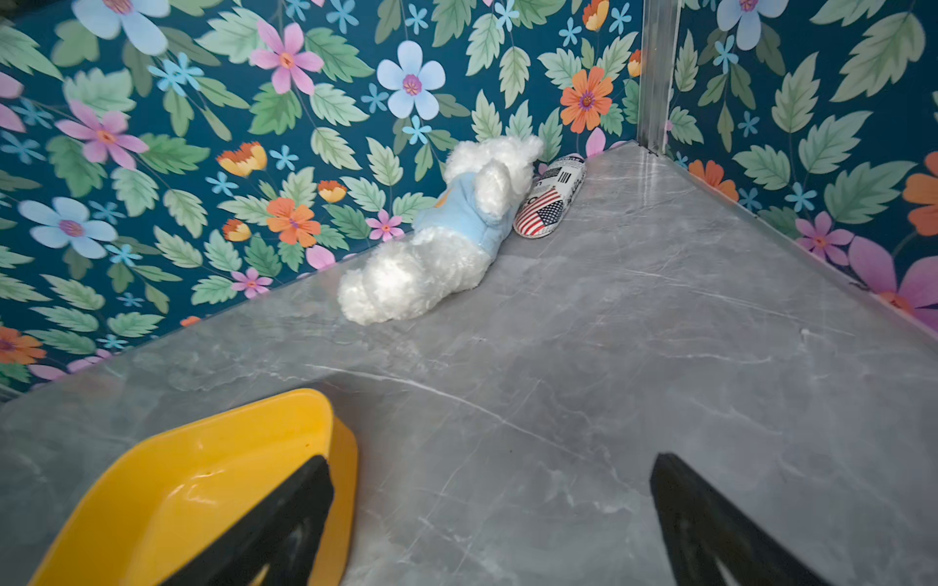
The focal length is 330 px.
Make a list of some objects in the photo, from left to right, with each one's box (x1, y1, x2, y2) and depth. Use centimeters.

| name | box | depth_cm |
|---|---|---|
| yellow plastic bin | [30, 389, 358, 586] | 33.2 |
| white plush toy | [339, 136, 543, 325] | 34.6 |

